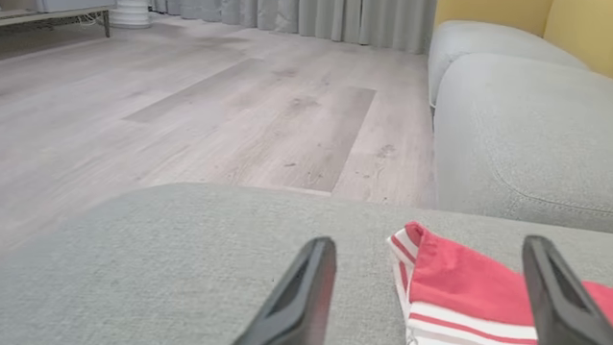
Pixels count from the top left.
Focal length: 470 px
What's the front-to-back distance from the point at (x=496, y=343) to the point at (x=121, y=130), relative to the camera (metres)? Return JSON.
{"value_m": 1.36}
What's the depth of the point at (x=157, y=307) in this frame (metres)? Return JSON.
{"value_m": 0.27}
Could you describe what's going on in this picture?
A gripper with two dark fingers is held over a grey upholstered surface where a red and white striped cloth lies. Beyond it are a pale plank floor, grey curtains and more rounded grey seating with a yellow section behind it.
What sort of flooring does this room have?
Light wood-look planks
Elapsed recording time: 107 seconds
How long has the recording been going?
107 seconds
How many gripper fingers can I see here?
There are two gripper fingers.
